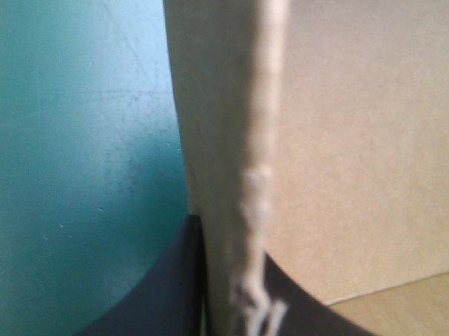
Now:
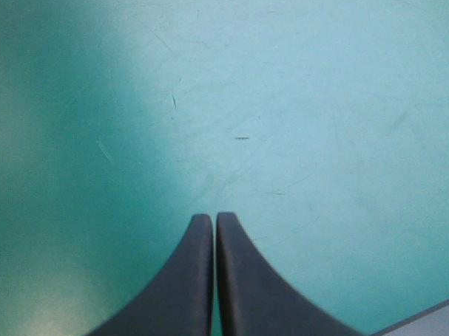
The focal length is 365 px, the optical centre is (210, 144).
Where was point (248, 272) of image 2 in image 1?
on the gripper
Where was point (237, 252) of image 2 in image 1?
on the gripper
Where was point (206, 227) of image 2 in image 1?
on the gripper
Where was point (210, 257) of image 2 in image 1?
on the gripper
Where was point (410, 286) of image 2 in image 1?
out of view
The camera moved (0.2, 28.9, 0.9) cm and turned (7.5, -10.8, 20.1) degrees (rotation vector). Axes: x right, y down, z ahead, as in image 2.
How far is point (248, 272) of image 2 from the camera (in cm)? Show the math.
Same point in image 1: it moves with the camera, so can't triangulate
Depth ≈ 8.1 cm
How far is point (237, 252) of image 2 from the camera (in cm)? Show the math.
Same point in image 1: it moves with the camera, so can't triangulate
Depth ≈ 9.0 cm
